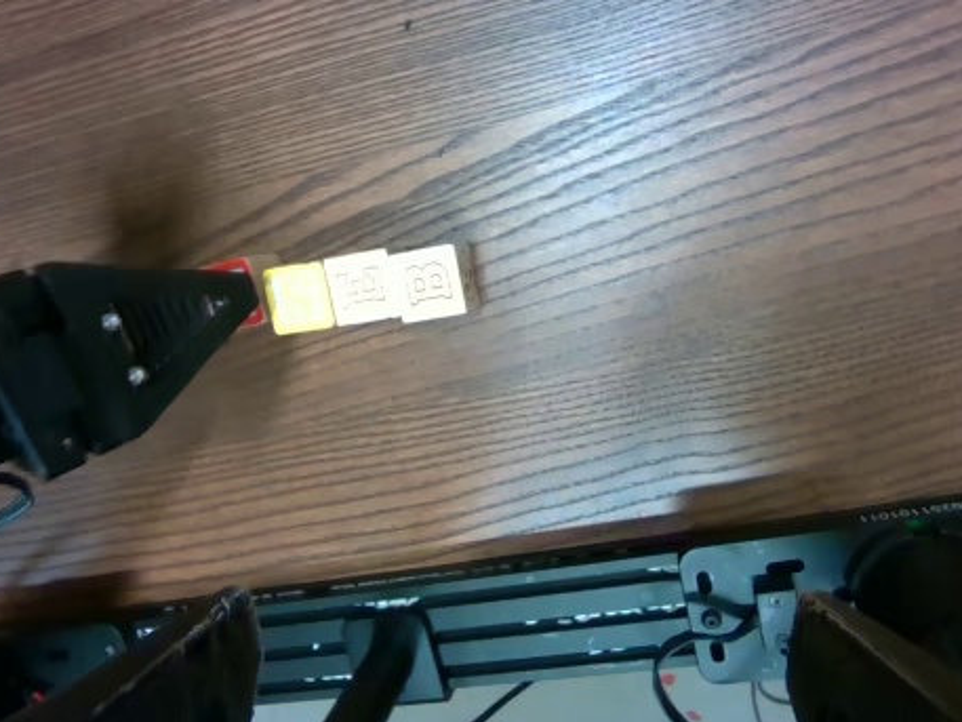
Operator: gripper pushed 10 in where it points... still short of the block near [430, 274]?
Robot: no
Operator: Is the block near [430, 274] on the gripper's line, within 0.7 in?
Robot: no
